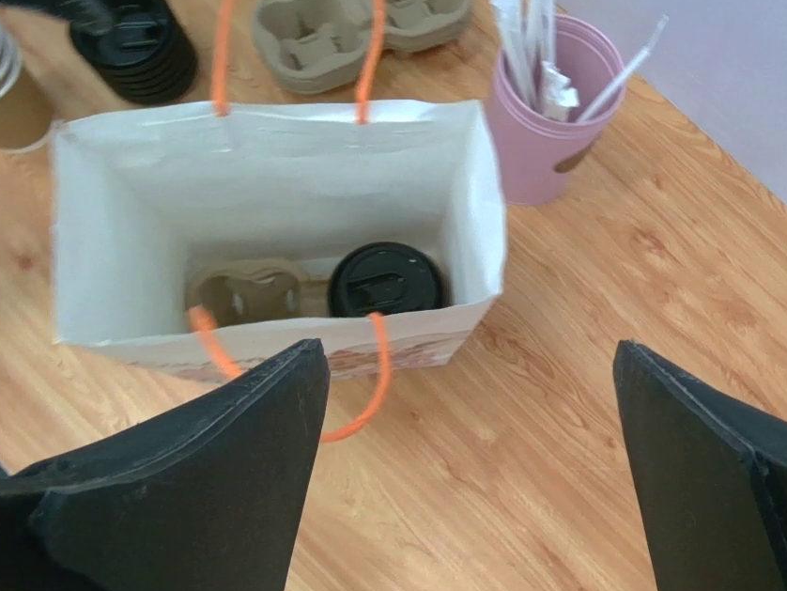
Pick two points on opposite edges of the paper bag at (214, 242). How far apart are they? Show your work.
True span ≈ 22.6 cm
Opposite edges: (53, 244), (506, 240)
Apparent span = √((506 − 53)² + (244 − 240)²) = 453 px
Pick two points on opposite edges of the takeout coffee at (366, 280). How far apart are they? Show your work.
True span ≈ 7.9 cm
Opposite edges: (327, 285), (439, 272)
Apparent span = √((439 − 327)² + (285 − 272)²) = 113 px
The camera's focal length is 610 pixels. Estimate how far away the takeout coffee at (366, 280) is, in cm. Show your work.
Distance from the camera = focal length × true span ÷ apparent span = 610 × 7.9 ÷ 113 = 42.6 cm
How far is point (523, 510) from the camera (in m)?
0.537
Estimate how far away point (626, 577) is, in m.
0.533
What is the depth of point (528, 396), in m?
0.565
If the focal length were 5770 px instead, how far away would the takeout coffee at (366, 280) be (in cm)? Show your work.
Distance from the camera = focal length × true span ÷ apparent span = 5770 × 7.9 ÷ 113 = 403.4 cm
